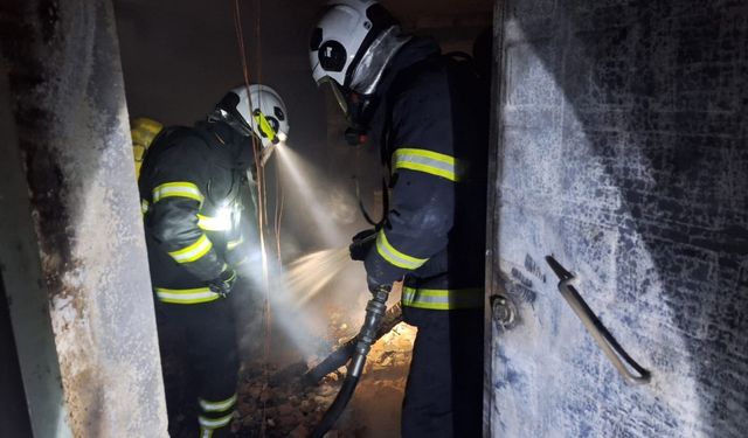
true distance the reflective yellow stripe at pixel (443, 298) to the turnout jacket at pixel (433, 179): 0.4 m
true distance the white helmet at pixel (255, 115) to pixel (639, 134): 1.7 m
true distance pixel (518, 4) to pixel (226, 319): 1.7 m
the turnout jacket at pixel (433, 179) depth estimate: 1.6 m
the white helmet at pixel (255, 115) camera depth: 2.4 m
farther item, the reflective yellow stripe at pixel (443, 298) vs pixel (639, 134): the reflective yellow stripe at pixel (443, 298)
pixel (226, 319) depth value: 2.3 m
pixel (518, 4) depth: 1.1 m
